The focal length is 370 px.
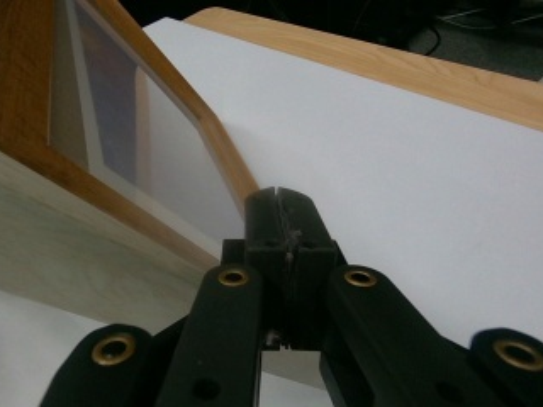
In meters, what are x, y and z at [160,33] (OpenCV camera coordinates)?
(-0.159, -0.244, 0.513)

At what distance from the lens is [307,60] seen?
41.1cm

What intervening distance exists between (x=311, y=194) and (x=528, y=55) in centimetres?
161.0

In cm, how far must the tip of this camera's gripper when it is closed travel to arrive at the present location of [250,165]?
19.9

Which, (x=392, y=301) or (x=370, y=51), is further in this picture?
(x=370, y=51)

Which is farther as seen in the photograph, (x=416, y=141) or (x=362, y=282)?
(x=416, y=141)

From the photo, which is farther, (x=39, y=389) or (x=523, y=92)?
(x=523, y=92)

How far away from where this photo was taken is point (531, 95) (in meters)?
0.358

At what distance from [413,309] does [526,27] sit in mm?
1970

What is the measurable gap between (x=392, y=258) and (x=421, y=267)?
1.7 centimetres

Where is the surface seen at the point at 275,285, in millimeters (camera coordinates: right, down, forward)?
(1, 18, 81)

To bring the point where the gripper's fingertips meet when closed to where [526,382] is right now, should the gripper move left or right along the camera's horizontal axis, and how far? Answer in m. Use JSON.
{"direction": "right", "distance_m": 0.036}

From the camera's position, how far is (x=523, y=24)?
160.5cm

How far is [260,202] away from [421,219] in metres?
0.177

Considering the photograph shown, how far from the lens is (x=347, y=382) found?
0.229ft

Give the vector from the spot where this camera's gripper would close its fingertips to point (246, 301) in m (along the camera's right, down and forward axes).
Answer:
(-0.003, 0.011, -0.047)

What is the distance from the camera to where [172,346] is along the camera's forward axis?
6.5 centimetres

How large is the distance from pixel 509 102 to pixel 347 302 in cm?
37.0

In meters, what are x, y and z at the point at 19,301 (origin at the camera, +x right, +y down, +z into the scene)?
(-0.173, 0.067, 0.238)

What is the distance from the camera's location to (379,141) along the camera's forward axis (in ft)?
1.016

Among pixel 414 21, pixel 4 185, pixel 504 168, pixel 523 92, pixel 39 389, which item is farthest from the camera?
pixel 414 21

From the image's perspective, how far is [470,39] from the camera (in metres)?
1.585

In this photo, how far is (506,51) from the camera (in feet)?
4.926

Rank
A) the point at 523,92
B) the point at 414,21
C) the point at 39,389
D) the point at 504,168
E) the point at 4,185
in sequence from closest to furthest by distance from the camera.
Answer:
the point at 4,185
the point at 39,389
the point at 504,168
the point at 523,92
the point at 414,21

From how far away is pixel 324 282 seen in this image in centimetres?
8.1

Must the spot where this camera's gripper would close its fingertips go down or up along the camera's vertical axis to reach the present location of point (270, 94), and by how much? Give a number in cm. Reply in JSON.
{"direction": "up", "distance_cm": 11.7}

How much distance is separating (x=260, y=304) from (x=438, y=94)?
372 mm
